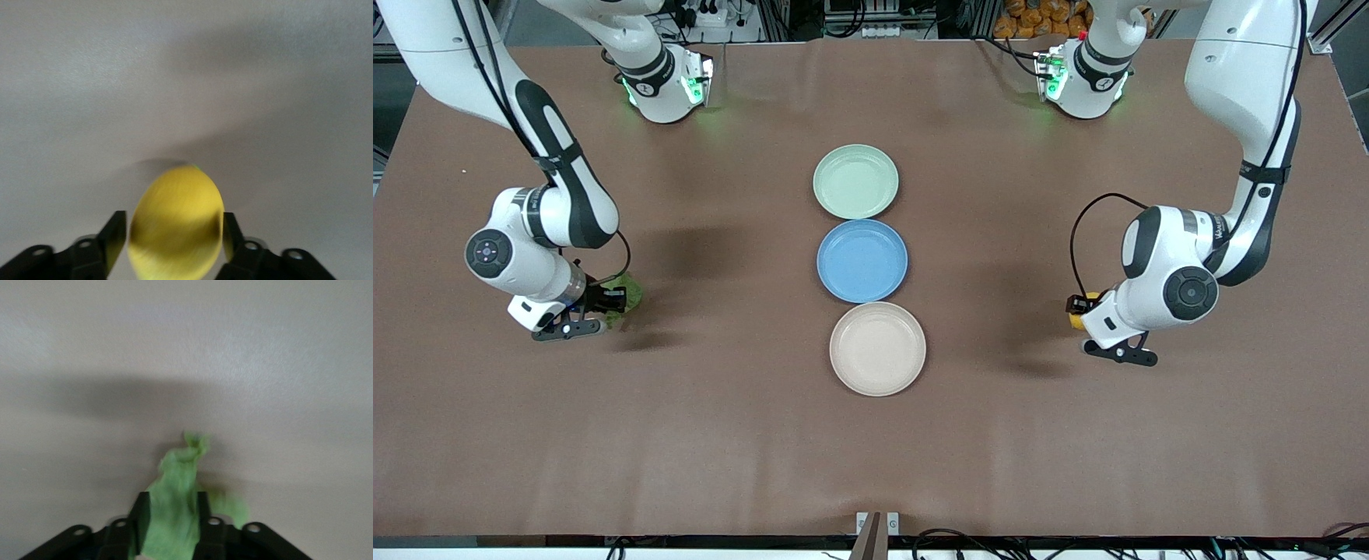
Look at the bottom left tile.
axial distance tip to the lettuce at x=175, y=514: 5 millimeters
